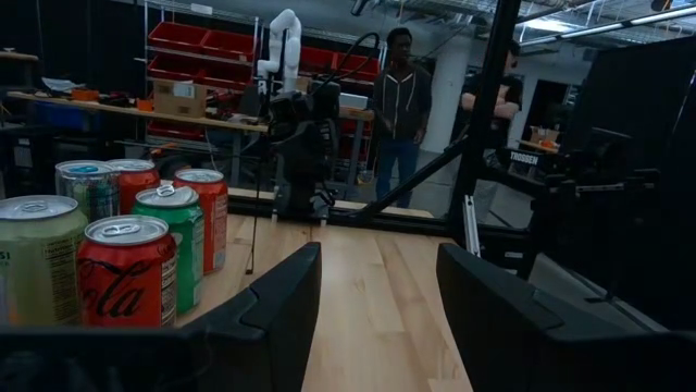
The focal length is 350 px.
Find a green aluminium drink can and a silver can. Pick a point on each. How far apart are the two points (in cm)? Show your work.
Green aluminium drink can: at (168, 203), depth ≈ 32.0 cm
Silver can: at (85, 178), depth ≈ 33.2 cm
Gap in the image plane ≈ 8.9 cm
Depth gap = 33.2 - 32.0 = 1.2 cm
Distance = √(gap in the image plane² + depth gap²) = √(8.9² + 1.2²) = 9.0 cm
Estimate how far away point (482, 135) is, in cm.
75.9
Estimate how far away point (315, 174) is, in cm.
76.1
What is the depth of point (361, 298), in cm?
52.6
